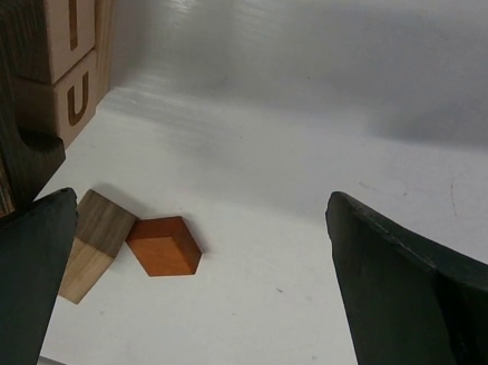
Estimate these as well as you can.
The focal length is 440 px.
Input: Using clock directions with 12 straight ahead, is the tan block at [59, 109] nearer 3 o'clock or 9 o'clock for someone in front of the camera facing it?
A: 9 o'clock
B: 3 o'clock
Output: B: 3 o'clock
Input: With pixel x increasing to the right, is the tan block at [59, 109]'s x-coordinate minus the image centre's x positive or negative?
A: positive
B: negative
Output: B: negative
